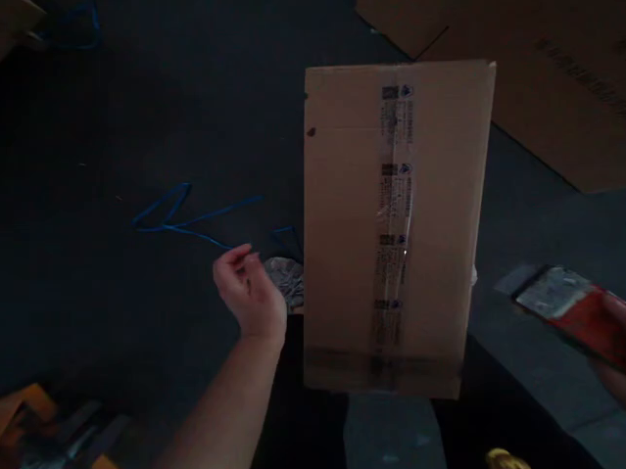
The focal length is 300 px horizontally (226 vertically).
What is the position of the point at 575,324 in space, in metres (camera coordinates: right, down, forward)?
(0.248, 0.110, 0.312)

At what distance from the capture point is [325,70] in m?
0.362

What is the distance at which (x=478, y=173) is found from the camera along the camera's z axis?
39.1 centimetres

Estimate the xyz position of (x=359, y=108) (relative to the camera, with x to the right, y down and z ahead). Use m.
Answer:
(0.061, -0.219, 0.370)

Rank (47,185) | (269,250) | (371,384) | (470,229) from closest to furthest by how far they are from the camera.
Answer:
1. (470,229)
2. (371,384)
3. (269,250)
4. (47,185)

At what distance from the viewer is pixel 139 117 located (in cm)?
105.3

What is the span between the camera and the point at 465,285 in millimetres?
454

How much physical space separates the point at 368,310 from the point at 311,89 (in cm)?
42.1

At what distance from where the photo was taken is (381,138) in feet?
1.248

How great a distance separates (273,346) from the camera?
385 millimetres

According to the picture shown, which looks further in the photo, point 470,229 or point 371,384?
point 371,384

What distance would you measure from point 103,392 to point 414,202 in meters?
1.488

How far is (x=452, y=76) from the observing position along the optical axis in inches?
13.75

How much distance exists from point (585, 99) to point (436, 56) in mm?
336

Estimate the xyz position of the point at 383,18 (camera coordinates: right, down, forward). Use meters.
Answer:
(0.172, -0.690, 0.641)

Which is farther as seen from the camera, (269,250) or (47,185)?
(47,185)

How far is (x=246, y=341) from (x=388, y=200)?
11.40 inches

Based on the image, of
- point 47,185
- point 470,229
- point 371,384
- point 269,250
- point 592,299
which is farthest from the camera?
point 47,185

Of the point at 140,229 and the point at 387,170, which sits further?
the point at 140,229

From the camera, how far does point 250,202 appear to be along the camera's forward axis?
0.978 meters

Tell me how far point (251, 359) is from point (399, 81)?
18.83 inches

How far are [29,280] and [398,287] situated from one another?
4.789ft

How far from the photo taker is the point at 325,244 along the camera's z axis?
445 mm
